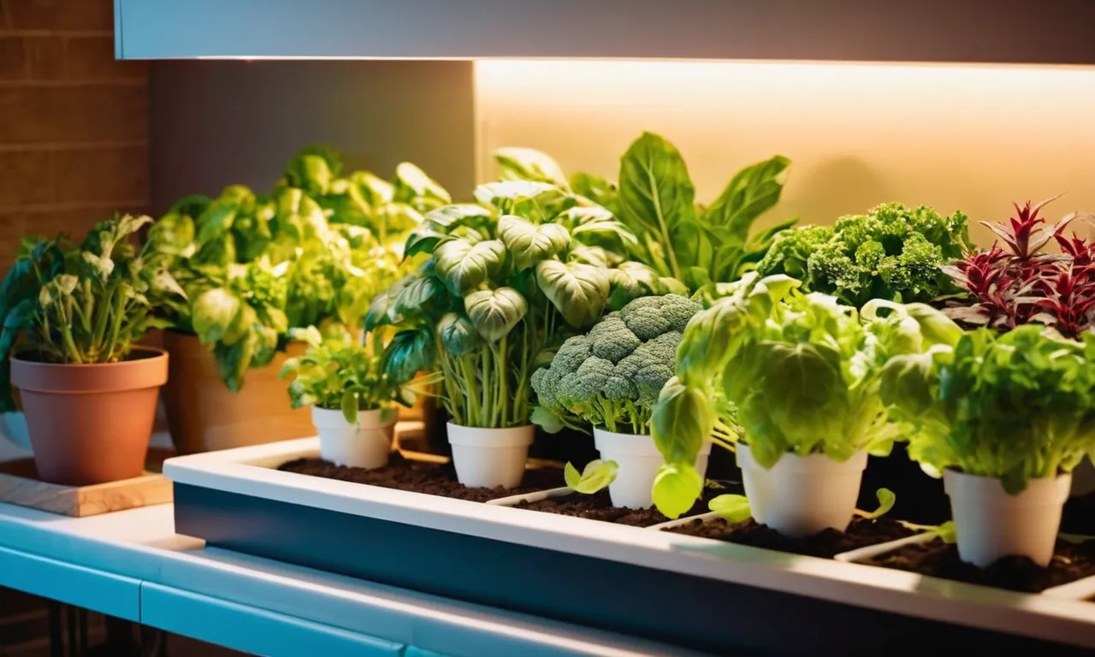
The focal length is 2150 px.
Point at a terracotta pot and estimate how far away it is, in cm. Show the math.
Position in the image: (225, 406)
Endpoints: (165, 386), (315, 429)
Size in pixels = √((315 − 165)² + (429 − 386)²) = 156 px
Actual size ≈ 16.6 cm
Distance = focal length × actual size / size in pixels = 2150 × 16.6 / 156 = 228.8 cm
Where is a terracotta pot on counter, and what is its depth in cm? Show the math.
Position in the image: (90, 415)
Endpoints: (30, 434), (165, 381)
Size in pixels = √((165 − 30)² + (434 − 381)²) = 145 px
Actual size ≈ 14.8 cm
Distance = focal length × actual size / size in pixels = 2150 × 14.8 / 145 = 219.4 cm
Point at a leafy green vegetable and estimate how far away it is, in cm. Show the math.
Position in the image: (780, 379)
Endpoints: (653, 434), (939, 313)
Size in pixels = √((939 − 653)² + (434 − 313)²) = 311 px
Actual size ≈ 24.4 cm
Distance = focal length × actual size / size in pixels = 2150 × 24.4 / 311 = 168.7 cm
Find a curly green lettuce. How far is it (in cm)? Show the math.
Position in the image: (873, 255)
Endpoints: (757, 264), (969, 246)
Size in pixels = √((969 − 757)² + (264 − 246)²) = 213 px
Actual size ≈ 18.4 cm
Distance = focal length × actual size / size in pixels = 2150 × 18.4 / 213 = 185.7 cm
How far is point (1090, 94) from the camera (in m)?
1.92
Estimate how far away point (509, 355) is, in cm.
202.4
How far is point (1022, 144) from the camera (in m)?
1.96
